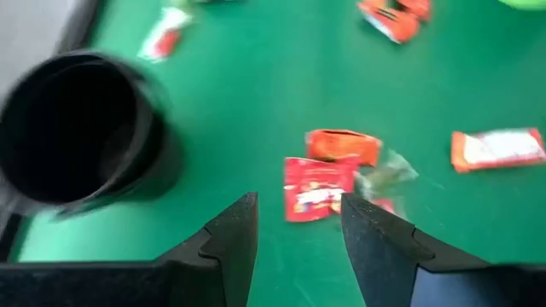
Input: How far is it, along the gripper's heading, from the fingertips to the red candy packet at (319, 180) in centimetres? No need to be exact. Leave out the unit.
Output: 17
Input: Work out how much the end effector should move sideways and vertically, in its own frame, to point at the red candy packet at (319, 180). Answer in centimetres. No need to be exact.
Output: right 4; down 7
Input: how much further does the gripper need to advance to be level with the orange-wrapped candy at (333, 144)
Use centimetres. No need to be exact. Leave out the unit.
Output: 19
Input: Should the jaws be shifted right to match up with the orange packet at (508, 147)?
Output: yes
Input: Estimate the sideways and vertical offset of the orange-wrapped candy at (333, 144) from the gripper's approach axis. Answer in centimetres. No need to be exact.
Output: right 5; down 4
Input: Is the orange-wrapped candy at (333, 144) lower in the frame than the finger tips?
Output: no
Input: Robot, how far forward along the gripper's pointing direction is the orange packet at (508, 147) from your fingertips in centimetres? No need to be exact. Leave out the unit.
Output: 17
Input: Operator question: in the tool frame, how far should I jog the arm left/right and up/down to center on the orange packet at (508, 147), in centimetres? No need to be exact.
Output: right 22; down 3
